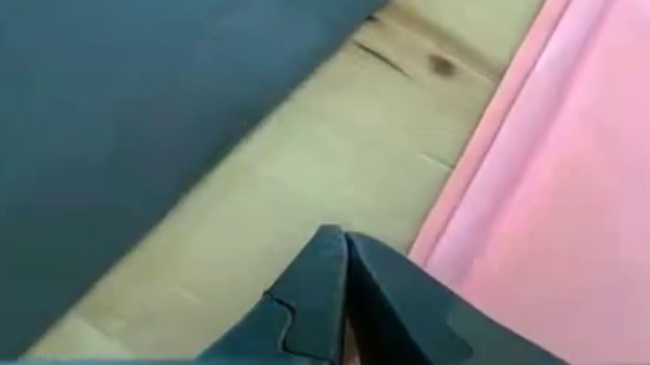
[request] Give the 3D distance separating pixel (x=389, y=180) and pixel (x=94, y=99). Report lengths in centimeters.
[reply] Just about 6.6 cm.
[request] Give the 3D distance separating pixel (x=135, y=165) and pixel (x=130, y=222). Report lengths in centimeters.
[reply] Just about 1.2 cm.
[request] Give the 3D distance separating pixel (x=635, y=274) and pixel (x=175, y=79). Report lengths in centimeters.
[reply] Just about 9.8 cm.
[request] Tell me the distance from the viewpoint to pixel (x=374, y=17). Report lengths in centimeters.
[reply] Looks like 11.2 cm.
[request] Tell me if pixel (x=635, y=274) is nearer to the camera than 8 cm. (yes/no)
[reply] No.
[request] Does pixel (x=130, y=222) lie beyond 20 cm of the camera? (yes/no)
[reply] No.
